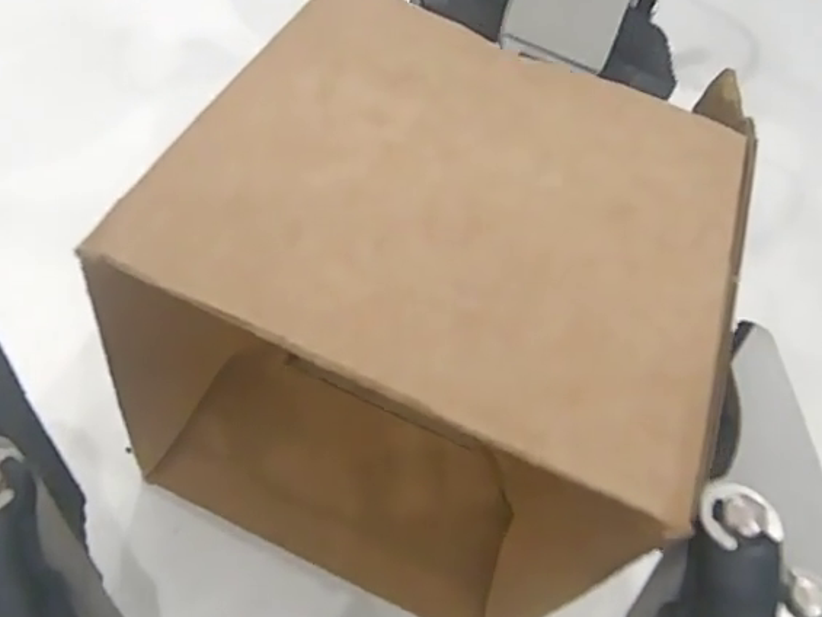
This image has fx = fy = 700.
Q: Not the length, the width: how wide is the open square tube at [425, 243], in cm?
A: 8.1 centimeters
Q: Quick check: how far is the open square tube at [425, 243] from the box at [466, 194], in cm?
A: 1.1 centimeters
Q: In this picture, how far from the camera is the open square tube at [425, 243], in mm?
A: 94 millimeters
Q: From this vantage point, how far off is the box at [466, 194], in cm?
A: 9.9 centimeters
